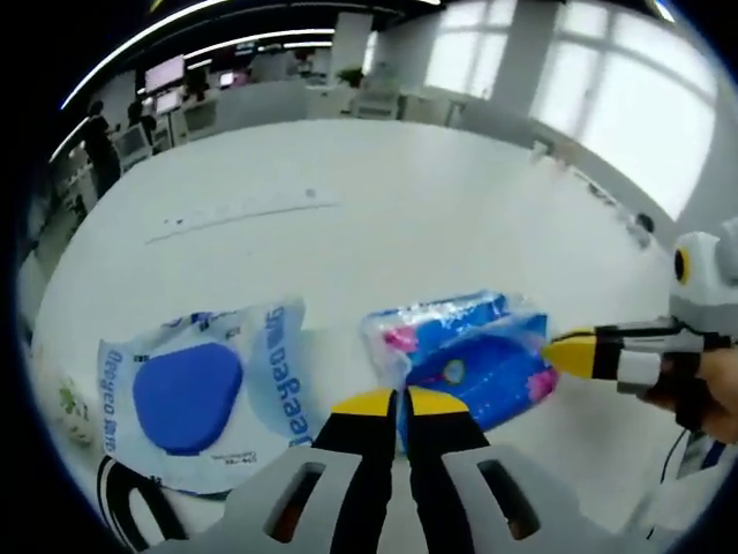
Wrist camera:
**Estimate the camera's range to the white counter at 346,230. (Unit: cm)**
It's about 26.2 cm away.

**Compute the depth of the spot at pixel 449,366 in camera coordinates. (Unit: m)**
0.153 m from the camera.

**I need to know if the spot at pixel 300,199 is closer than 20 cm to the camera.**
nope

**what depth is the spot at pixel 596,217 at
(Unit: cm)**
Close to 51.8 cm.

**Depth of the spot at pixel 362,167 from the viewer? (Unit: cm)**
Roughly 38.8 cm.

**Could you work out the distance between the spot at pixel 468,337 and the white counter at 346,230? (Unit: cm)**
I get 17.4 cm.

